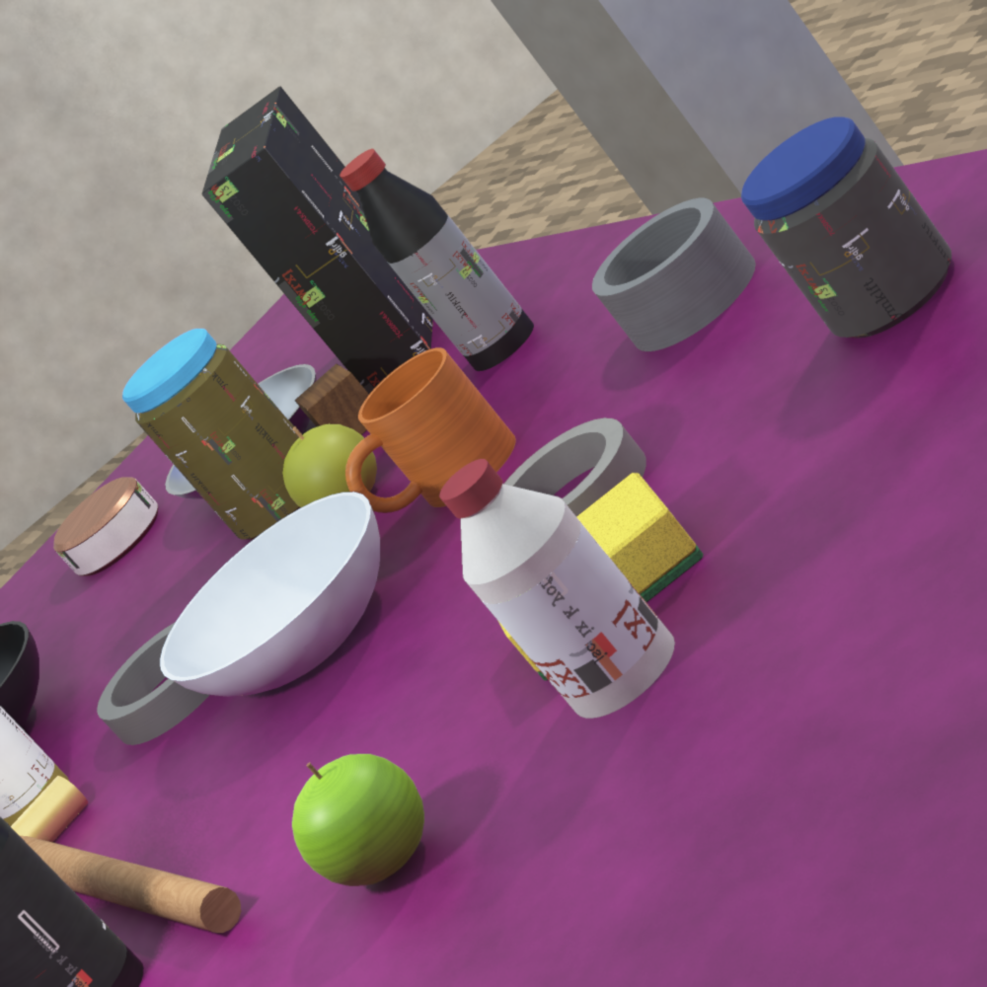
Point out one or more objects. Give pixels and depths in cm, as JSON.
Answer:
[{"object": "mug", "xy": [427, 429], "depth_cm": 168.8}, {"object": "bowl", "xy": [274, 598], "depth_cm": 173.4}]

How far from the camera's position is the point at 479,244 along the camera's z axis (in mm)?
4337

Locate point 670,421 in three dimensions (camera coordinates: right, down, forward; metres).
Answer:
(0.107, -0.043, 1.592)

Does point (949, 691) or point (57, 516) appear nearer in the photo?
point (949, 691)

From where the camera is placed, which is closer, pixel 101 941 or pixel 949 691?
pixel 949 691

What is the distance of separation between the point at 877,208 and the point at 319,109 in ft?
10.78

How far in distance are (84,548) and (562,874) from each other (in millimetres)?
892

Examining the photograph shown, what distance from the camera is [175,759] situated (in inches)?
66.07

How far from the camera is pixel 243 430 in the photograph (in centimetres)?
185.8

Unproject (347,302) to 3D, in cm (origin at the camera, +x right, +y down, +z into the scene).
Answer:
(-10.8, -14.2, 196.0)

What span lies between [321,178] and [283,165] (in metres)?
0.07

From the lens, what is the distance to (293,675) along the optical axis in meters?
1.62

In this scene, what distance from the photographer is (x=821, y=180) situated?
4.771ft

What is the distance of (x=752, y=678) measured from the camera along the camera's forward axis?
128.5 cm

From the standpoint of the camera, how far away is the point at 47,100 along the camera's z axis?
4.55 m

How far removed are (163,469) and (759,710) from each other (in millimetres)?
1020

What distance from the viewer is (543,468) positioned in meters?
1.61

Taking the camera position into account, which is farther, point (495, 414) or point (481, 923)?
point (495, 414)
